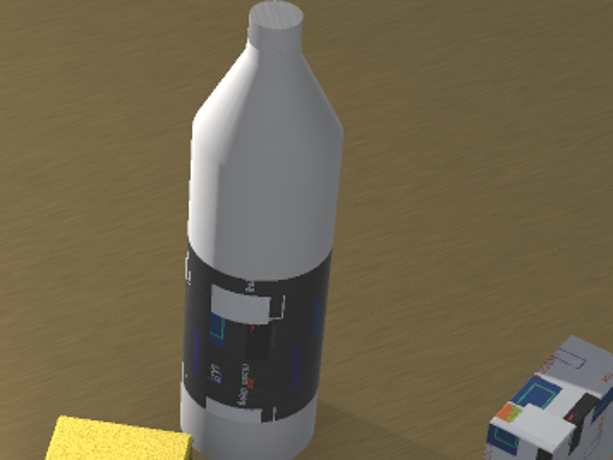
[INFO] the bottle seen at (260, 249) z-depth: 120 cm
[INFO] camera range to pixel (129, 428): 130 cm
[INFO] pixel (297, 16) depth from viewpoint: 116 cm
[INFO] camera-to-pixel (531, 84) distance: 168 cm
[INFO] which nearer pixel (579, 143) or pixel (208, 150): Pixel (208, 150)
